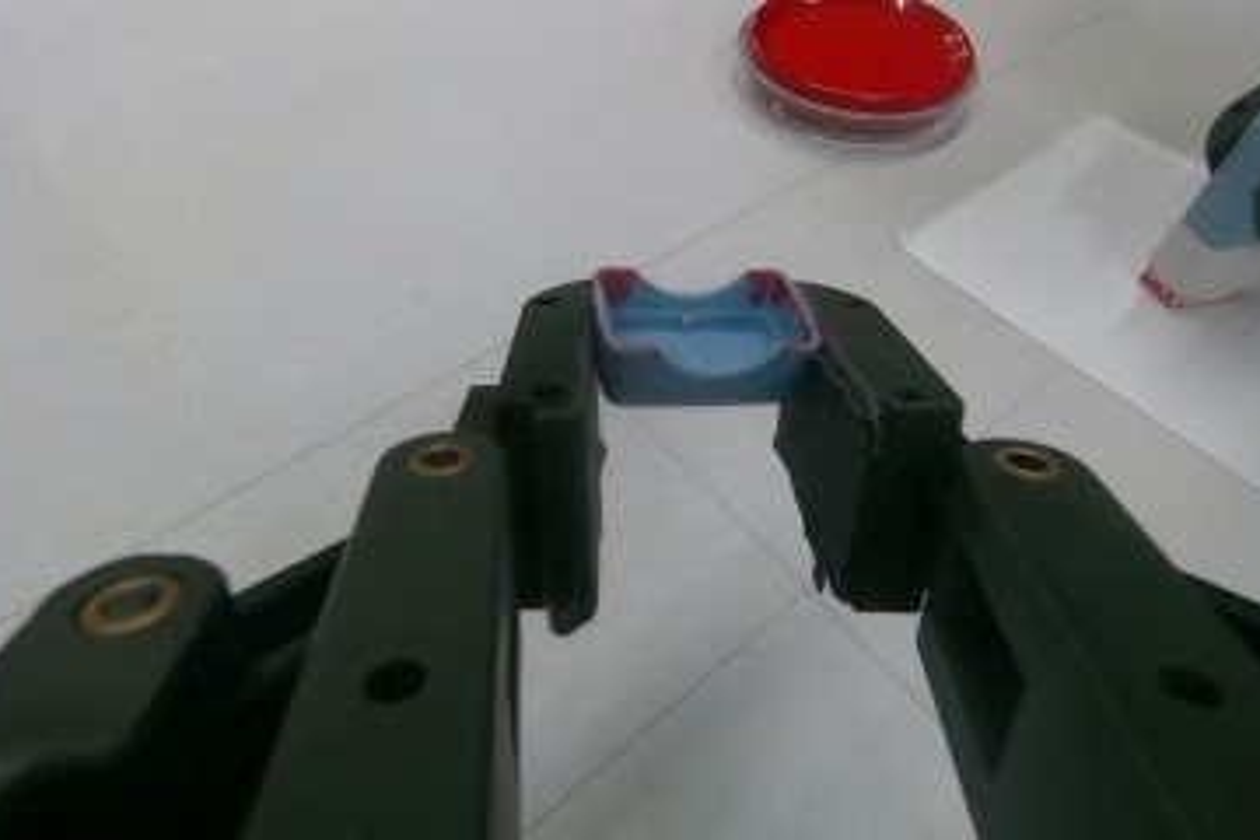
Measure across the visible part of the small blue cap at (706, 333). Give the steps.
Actual span: about 1.3 cm
Edges: (706, 292), (706, 404)
Span in the image = 404 - 292 = 112 px
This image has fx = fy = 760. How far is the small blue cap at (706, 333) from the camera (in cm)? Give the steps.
Depth = focal length * actual span / span in the image = 760 * 1.3 / 112 = 8.8 cm
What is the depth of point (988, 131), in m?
0.25
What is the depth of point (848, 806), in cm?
13.2
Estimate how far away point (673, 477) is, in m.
0.17
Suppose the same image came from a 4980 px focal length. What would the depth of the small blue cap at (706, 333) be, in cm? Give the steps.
Depth = focal length * actual span / span in the image = 4980 * 1.3 / 112 = 57.8 cm
